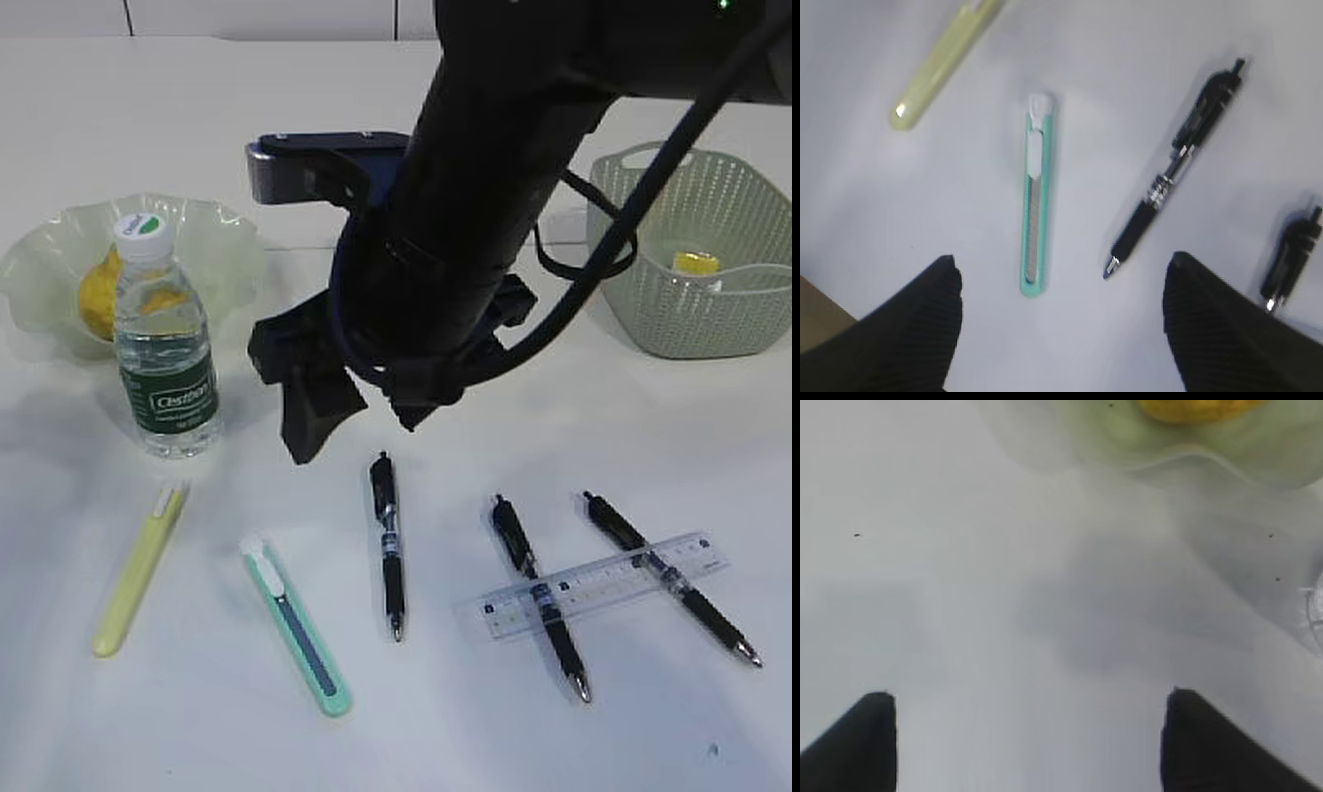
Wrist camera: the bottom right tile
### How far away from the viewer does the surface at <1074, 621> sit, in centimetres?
27.9

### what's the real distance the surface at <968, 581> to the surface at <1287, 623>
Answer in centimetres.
14.7

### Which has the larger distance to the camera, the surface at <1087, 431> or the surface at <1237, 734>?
surface at <1087, 431>

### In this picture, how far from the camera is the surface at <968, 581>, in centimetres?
28.1

